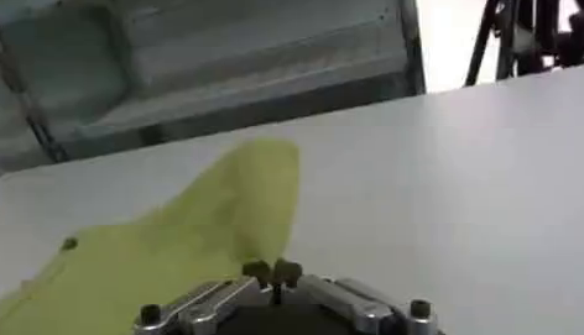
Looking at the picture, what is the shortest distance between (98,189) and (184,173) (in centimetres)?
12.7

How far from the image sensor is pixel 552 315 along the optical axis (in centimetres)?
20.1

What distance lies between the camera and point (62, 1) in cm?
115.7

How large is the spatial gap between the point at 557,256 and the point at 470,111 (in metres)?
0.213

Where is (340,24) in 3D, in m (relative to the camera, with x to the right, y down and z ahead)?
(0.141, -0.421, 1.236)

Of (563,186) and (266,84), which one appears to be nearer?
(563,186)

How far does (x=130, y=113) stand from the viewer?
1.149 m

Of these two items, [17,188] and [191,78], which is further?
[191,78]

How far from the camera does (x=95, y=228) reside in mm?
401

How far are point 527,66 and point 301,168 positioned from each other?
2.418ft

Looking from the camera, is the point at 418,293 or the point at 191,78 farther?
the point at 191,78

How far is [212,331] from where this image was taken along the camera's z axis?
134 millimetres

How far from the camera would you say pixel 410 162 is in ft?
1.187

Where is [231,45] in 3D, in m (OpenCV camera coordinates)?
(-0.195, -0.393, 1.325)

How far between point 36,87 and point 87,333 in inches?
39.33

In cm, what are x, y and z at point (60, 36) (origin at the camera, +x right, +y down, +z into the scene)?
(-66.5, -37.6, 113.5)

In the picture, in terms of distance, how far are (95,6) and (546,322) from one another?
56.69 inches

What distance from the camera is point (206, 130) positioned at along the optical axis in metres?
1.422

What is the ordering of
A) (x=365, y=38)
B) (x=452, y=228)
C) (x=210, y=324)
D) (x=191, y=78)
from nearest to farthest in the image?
(x=210, y=324)
(x=452, y=228)
(x=365, y=38)
(x=191, y=78)

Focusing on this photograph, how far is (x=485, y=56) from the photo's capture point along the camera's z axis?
3.866 ft

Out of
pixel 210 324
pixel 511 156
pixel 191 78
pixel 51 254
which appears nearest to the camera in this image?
pixel 210 324

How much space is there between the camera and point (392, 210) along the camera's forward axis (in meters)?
0.308

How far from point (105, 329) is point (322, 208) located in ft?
0.599
